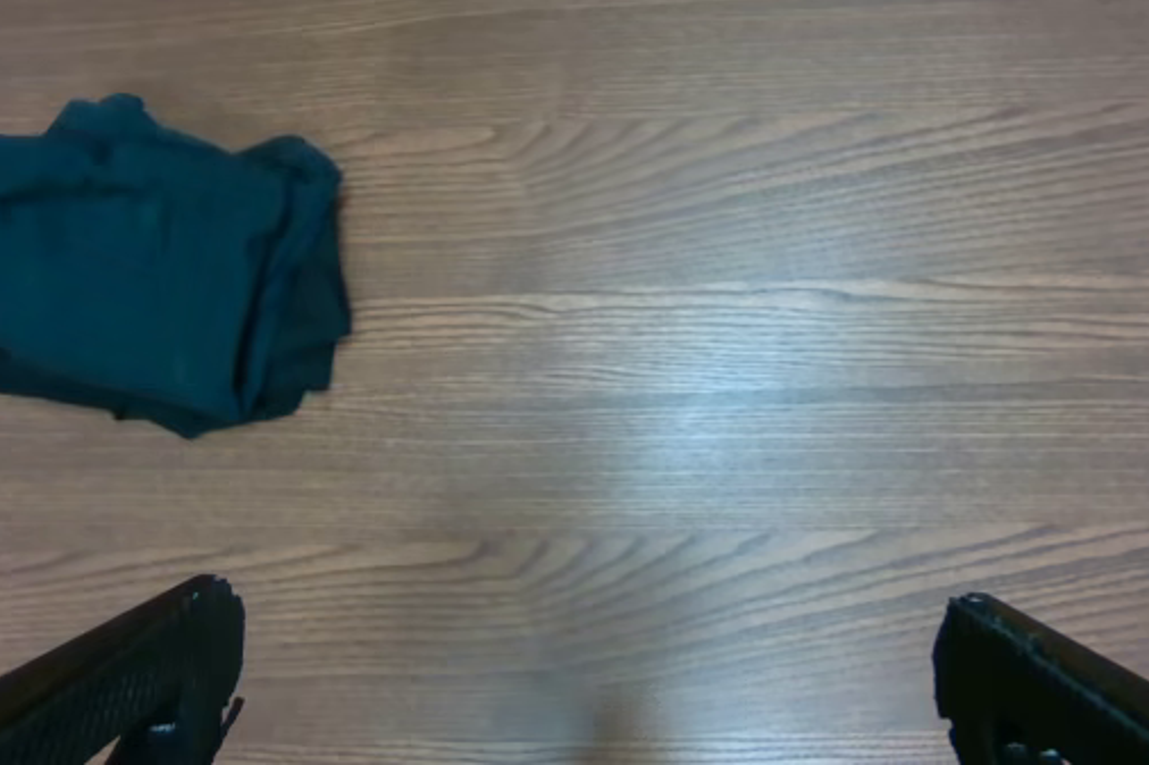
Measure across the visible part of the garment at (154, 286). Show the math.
Physical span ≈ 18.5 cm
Edges: (127, 417), (186, 137)
Span in pixels = √((186 - 127)² + (417 - 137)²) = 286 px
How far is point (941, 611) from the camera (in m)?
0.457
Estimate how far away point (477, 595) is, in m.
0.467
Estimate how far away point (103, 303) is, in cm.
42.5
